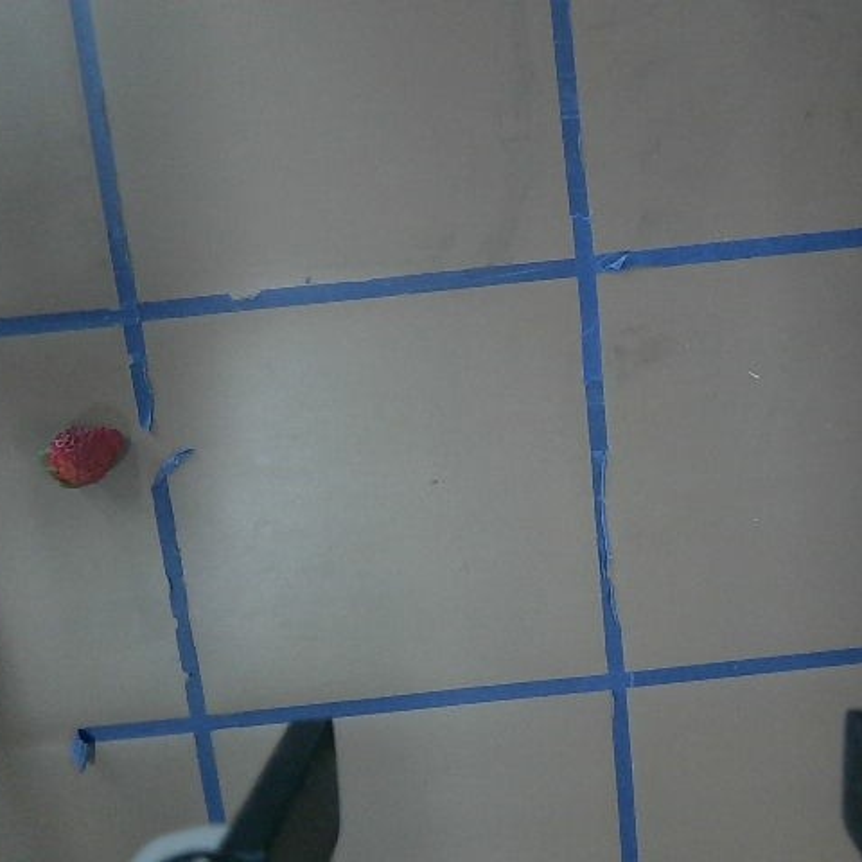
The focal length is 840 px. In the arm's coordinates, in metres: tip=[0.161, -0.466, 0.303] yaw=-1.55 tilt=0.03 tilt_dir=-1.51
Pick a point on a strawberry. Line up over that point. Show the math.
Strawberry: at (81, 453)
Where the gripper would land: (535, 481)
Offset right in the image ≈ -0.237 m
Offset up in the image ≈ 0.025 m
Image right, in the arm's axes = (cos(yaw), sin(yaw)) = (cos(-1.55), sin(-1.55)) = (0.021, -1.000)
Image up, in the arm's axes = (-sin(yaw), cos(yaw)) = (1.000, 0.021)
Move = offset right * image right + offset up * image up = -0.237 * (0.021, -1.000) + 0.025 * (1.000, 0.021) = (0.020, 0.238) m
Goal = tip + move = (0.161, -0.466) + (0.020, 0.238) = (0.181, -0.228) m
Distance to move = sqrt(0.020^2 + 0.238^2) = 0.239 m
Lined up before moving (within 0.02 m)? 0.239 >= 0.02, so no
